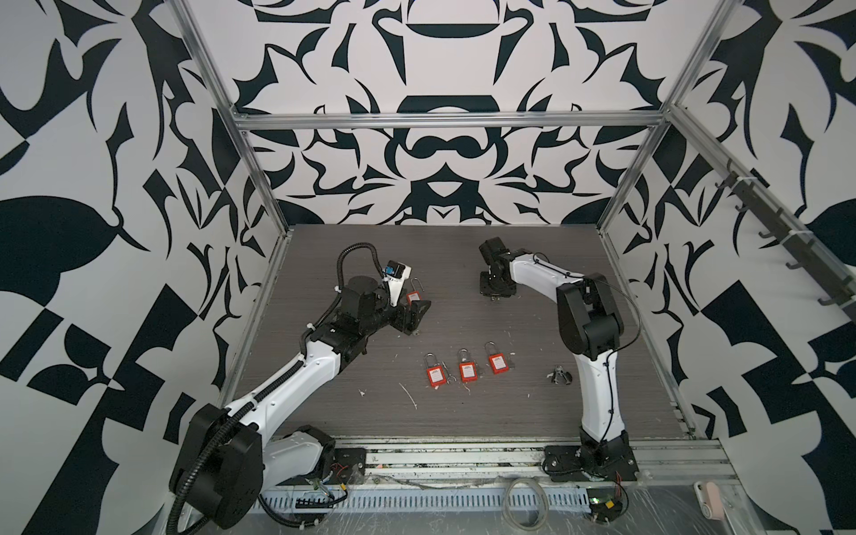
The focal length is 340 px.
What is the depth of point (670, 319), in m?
0.946
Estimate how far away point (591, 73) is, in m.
0.886
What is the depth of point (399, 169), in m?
1.111
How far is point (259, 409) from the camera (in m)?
0.445
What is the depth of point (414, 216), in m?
1.258
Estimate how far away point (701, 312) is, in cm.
83.6
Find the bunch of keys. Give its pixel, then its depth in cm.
(567, 377), 86.8 cm
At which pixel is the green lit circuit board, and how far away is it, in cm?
(605, 503), 71.4 cm
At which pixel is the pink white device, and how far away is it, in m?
(708, 495), 0.689 m
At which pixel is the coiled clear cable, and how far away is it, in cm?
(505, 499), 70.5 cm
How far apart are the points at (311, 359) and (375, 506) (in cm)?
40.0
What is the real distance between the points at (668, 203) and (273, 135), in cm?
117.2
